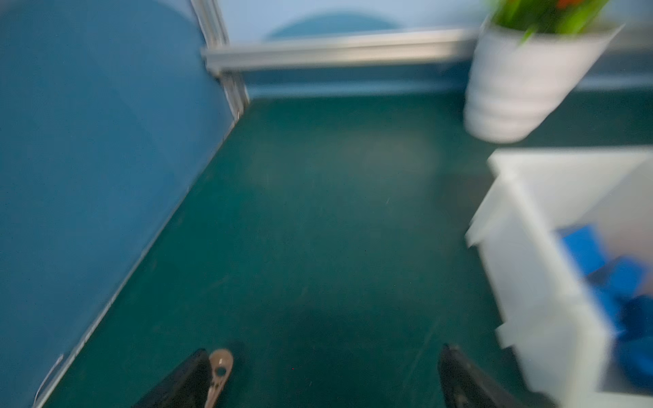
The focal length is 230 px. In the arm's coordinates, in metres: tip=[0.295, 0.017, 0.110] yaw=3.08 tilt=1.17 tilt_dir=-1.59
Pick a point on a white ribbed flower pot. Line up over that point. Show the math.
White ribbed flower pot: at (524, 75)
Spot straight below the gripper: (334, 382)
Error right in the picture ≈ 0.227 m
Error up in the picture ≈ 0.252 m
Picture right, in the arm's axes = (cos(yaw), sin(yaw)) = (cos(3.08), sin(3.08)) = (-0.998, 0.062)
Picture up, in the arm's axes = (-sin(yaw), cos(yaw)) = (-0.062, -0.998)
Move = error right × picture right + error up × picture up = 0.227 × (-0.998, 0.062) + 0.252 × (-0.062, -0.998) = (-0.242, -0.237) m
Target = tip + move = (0.295, 0.017) + (-0.242, -0.237) = (0.053, -0.220) m
Length of the move = √((-0.242)² + (-0.237)²) = 0.339 m
Lined up before moving (within 0.02 m)? 0.339 ≥ 0.02, so no
